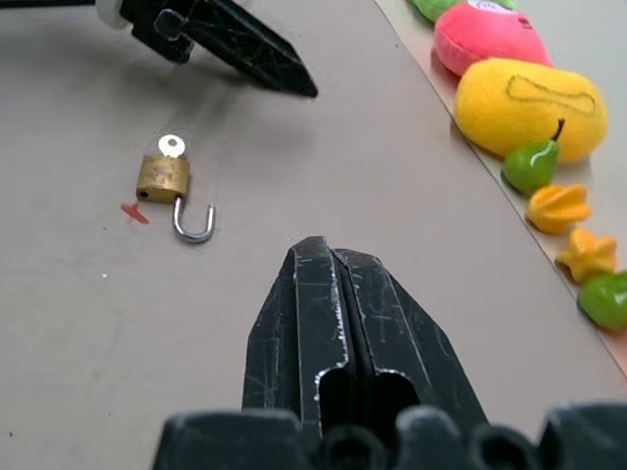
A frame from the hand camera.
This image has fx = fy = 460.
What distance is the padlock at (163, 178) from the camera at? Round it.
Answer:
0.22 metres
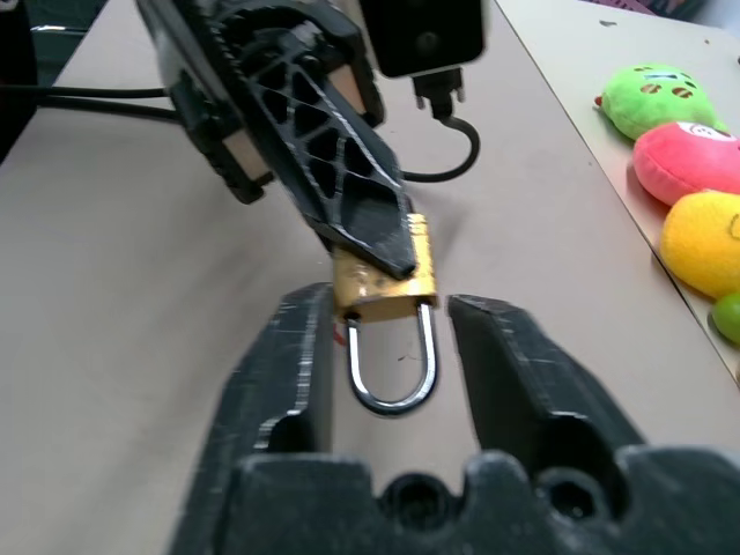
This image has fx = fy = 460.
What distance is the brass padlock at (385, 283) from the camera at? Round it.
Answer:
0.11 metres
